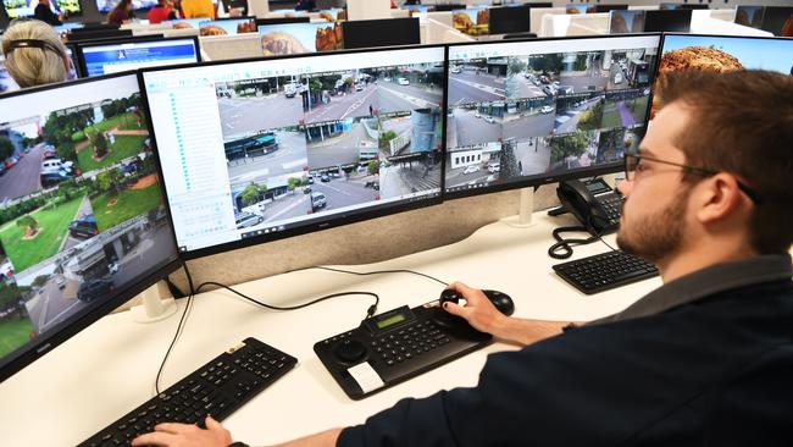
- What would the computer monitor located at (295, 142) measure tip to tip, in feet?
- Looks like 1.8 feet.
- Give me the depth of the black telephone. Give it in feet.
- Roughly 6.1 feet.
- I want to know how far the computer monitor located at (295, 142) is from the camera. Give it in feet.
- 4.8 feet or so.
